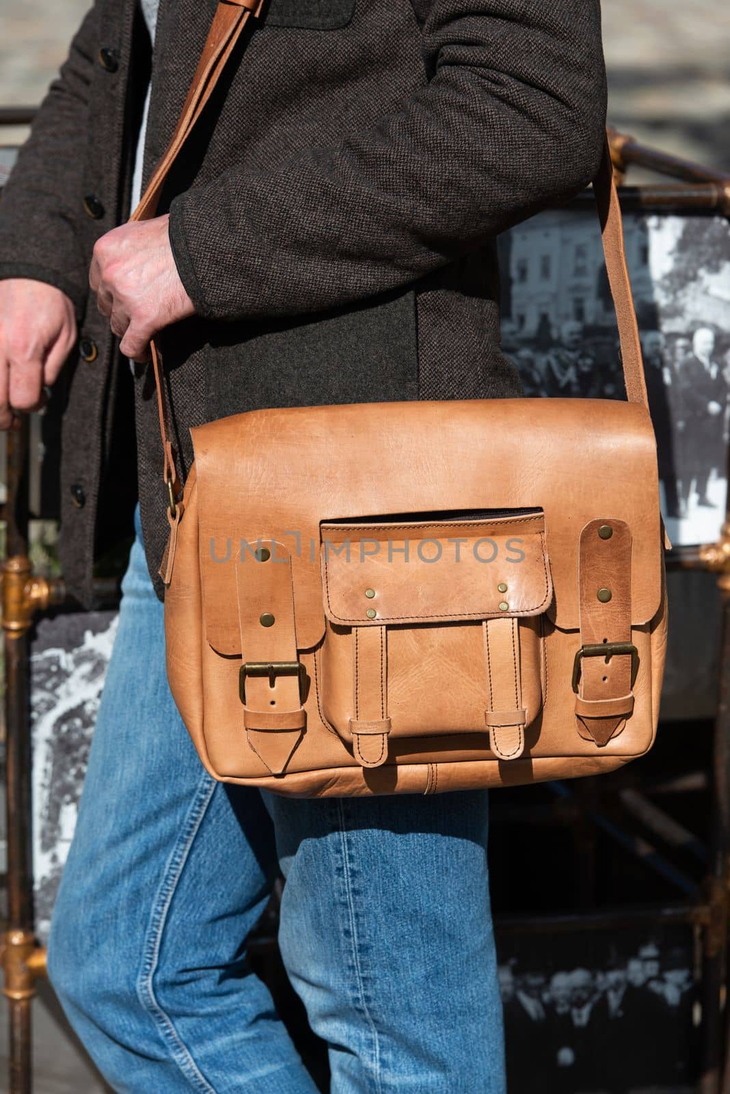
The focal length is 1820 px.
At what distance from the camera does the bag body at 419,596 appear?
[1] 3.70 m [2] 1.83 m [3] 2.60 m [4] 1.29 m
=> 4
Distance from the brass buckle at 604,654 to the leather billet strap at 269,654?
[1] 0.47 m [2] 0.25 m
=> 2
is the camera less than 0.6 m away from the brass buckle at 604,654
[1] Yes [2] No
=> 2
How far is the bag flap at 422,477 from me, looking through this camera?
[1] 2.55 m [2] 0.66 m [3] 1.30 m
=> 3
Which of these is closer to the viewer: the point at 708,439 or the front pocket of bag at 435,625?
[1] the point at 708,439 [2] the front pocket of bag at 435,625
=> 2
